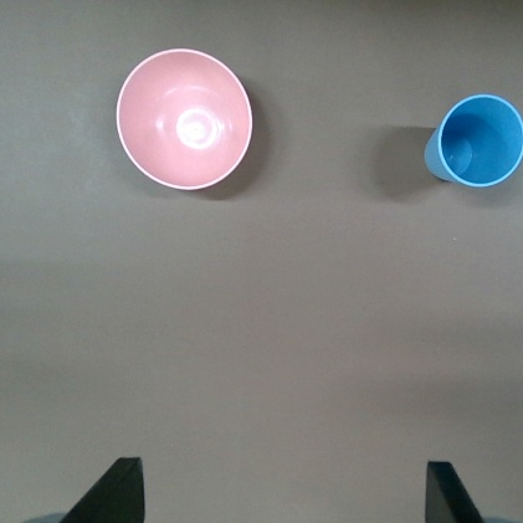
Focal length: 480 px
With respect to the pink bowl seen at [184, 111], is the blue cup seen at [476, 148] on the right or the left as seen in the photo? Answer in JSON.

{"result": "right"}

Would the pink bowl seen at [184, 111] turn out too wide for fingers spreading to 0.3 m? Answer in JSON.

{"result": false}

